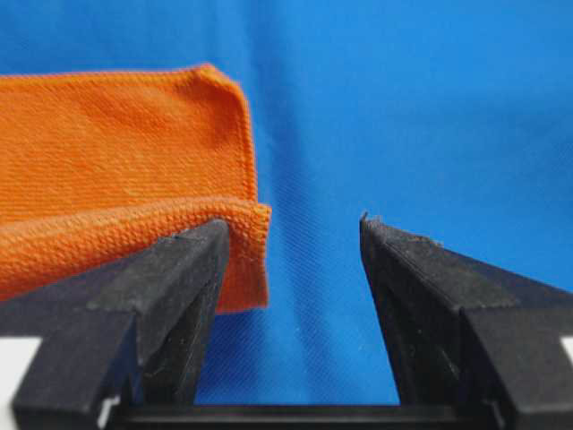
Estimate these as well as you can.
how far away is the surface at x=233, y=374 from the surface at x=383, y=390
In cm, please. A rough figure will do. 5 cm.
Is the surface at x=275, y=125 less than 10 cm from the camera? No.
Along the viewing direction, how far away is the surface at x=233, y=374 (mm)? 202 mm.
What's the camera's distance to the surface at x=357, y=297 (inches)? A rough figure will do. 8 in.
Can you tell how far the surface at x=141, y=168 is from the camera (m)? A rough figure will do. 0.22 m.
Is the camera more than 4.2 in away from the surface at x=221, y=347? Yes.
